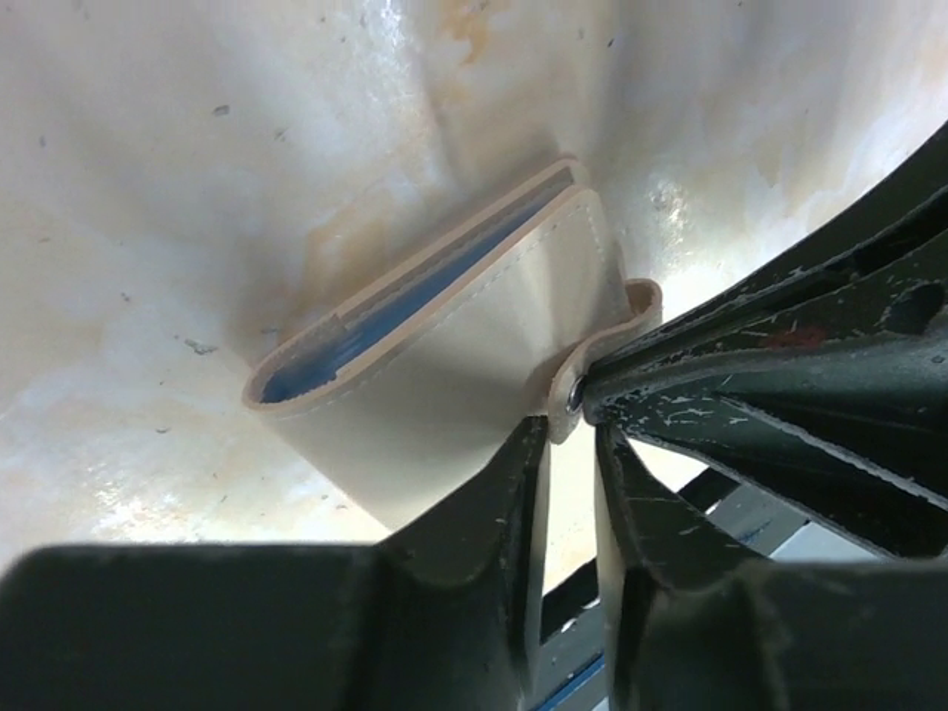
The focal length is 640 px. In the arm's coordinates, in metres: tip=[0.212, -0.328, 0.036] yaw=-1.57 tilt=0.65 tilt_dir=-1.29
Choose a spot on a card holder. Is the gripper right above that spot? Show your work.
Card holder: at (433, 371)
Going straight down, the gripper lands at: (513, 383)
Offset right in the picture ≈ -0.027 m
Offset up in the picture ≈ 0.032 m
Picture right, in the arm's axes = (cos(yaw), sin(yaw)) = (cos(-1.57), sin(-1.57)) = (0.001, -1.000)
Picture up, in the arm's axes = (-sin(yaw), cos(yaw)) = (1.000, 0.001)
Move = offset right · picture right + offset up · picture up = -0.027 · (0.001, -1.000) + 0.032 · (1.000, 0.001) = (0.032, 0.027) m
New position = tip + move = (0.212, -0.328) + (0.032, 0.027) = (0.244, -0.301) m
Distance to move = √(0.032² + 0.027²) = 0.042 m
Lined up (within 0.02 m)? 0.042 ≥ 0.02, so no
